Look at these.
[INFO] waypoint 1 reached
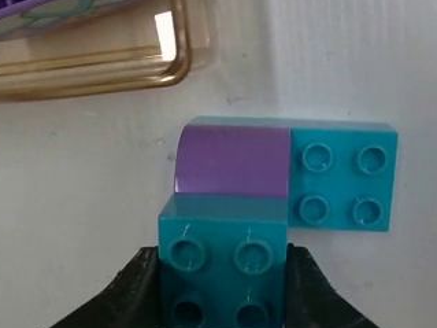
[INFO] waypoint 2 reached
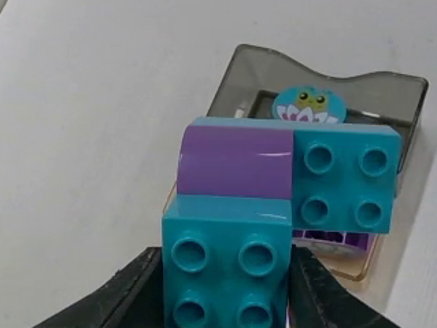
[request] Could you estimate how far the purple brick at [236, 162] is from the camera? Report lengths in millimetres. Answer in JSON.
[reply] {"estimate_mm": 149}
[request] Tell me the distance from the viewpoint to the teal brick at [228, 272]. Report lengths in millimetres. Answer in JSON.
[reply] {"estimate_mm": 129}
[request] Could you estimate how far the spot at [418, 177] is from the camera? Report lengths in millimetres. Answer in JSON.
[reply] {"estimate_mm": 430}
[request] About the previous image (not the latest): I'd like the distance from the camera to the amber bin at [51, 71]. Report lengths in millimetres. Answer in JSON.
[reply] {"estimate_mm": 185}
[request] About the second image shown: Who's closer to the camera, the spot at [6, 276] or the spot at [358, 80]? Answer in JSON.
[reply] {"estimate": "spot at [358, 80]"}
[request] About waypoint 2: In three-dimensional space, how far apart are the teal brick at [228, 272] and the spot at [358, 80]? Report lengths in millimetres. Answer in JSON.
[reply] {"estimate_mm": 331}
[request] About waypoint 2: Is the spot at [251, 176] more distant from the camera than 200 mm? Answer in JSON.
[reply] {"estimate": false}
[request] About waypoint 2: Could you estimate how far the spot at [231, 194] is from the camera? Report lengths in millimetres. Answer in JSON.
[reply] {"estimate_mm": 146}
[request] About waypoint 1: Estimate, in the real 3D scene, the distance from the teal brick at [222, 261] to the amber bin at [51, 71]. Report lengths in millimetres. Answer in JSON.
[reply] {"estimate_mm": 97}
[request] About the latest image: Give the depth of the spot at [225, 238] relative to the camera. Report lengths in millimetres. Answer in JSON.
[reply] {"estimate_mm": 128}
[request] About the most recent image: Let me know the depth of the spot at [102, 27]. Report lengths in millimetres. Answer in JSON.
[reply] {"estimate_mm": 604}
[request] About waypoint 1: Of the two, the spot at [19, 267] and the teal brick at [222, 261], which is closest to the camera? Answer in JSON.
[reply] {"estimate": "teal brick at [222, 261]"}
